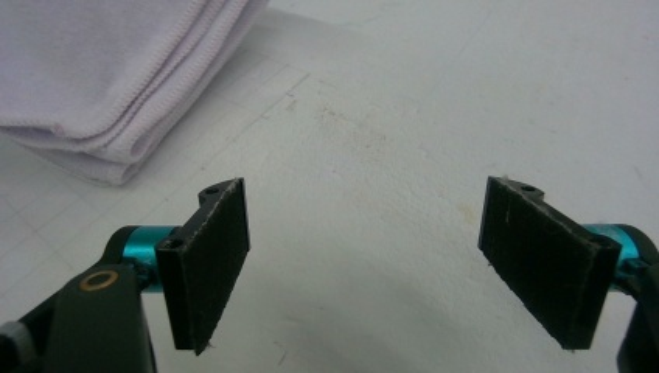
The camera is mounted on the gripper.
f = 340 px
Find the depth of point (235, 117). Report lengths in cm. 20.2 centimetres
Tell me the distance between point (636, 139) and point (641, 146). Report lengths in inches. 0.2 inches
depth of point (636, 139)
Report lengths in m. 0.174 metres
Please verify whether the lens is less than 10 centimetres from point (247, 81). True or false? false
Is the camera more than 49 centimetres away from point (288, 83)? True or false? false
